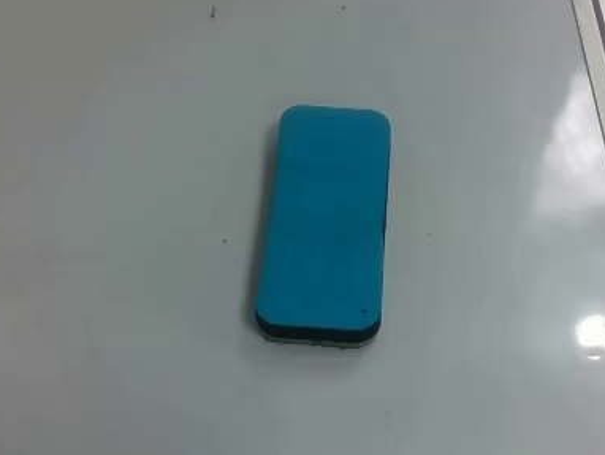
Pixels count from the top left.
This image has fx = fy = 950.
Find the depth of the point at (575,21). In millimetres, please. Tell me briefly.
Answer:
Roughly 485 mm.
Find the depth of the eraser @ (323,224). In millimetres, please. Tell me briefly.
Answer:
Roughly 396 mm.
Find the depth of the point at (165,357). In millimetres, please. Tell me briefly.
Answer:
Roughly 383 mm.
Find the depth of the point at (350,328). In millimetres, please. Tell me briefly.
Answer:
Roughly 371 mm.
